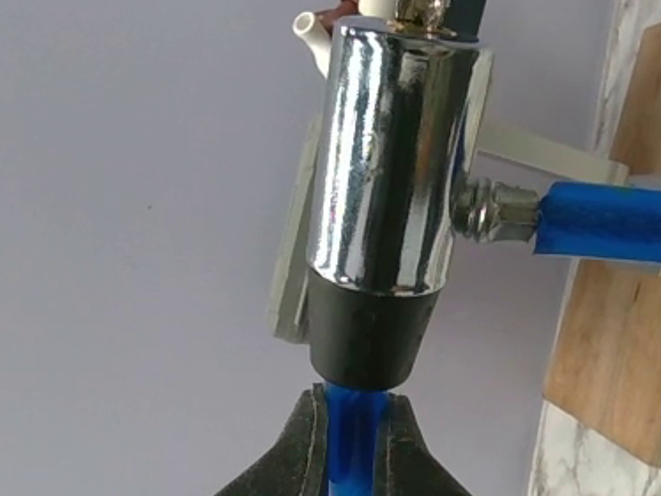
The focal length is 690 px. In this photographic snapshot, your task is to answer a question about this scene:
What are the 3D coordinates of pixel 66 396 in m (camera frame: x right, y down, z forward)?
(-0.271, 0.154, 0.724)

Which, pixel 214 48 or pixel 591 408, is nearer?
pixel 591 408

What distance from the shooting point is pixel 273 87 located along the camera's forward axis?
78.6 cm

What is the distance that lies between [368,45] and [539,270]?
77.4 cm

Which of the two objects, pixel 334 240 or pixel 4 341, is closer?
pixel 334 240

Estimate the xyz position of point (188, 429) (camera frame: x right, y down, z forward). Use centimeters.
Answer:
(-15.2, 19.5, 74.0)

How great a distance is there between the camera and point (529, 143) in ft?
2.135

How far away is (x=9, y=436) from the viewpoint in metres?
0.711

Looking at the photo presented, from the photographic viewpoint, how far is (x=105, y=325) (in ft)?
2.417

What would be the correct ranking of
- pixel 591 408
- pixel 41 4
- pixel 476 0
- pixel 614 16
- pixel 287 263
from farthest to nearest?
pixel 614 16 → pixel 41 4 → pixel 591 408 → pixel 287 263 → pixel 476 0

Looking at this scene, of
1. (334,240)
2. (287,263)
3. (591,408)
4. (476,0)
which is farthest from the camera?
(591,408)

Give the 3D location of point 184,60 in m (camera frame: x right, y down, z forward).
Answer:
(-0.152, -0.195, 0.771)

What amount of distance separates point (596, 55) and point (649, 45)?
0.130 meters

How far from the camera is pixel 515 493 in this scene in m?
0.809

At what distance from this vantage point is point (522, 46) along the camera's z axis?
87.4cm

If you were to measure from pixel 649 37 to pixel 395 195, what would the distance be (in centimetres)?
77.8

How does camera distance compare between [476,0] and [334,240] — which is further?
[476,0]

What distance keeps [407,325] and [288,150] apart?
67.9 centimetres

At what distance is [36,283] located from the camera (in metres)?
0.729

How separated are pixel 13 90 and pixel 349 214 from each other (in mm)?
721

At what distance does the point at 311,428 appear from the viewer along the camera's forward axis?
11.6cm

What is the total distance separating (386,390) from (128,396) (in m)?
0.659

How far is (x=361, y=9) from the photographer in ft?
1.787
